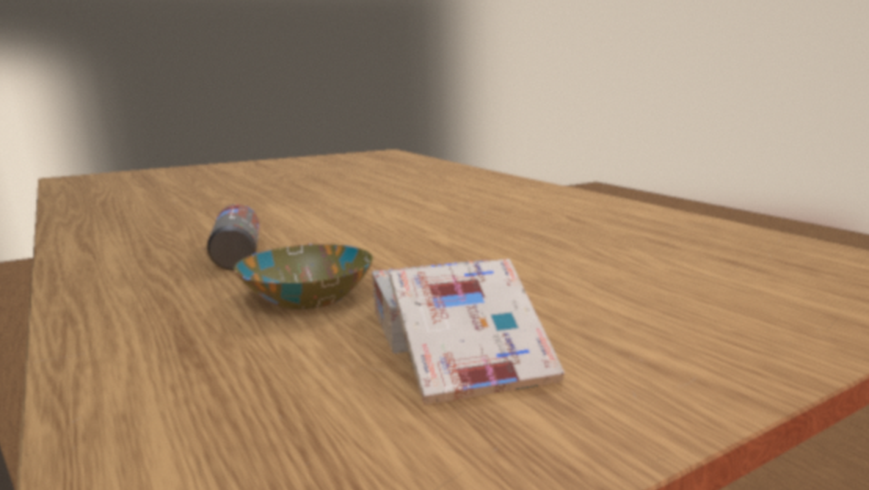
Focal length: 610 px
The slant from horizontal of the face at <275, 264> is 52 degrees.
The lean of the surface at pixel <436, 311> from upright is 66 degrees.
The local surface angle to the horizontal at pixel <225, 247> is 90 degrees.
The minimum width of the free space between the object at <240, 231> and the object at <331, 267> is 6 centimetres.
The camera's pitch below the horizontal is 15 degrees.
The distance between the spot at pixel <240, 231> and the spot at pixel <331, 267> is 12 centimetres.
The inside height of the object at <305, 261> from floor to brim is 4 centimetres.
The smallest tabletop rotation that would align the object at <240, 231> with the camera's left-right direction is 77 degrees.
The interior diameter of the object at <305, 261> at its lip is 13 centimetres.
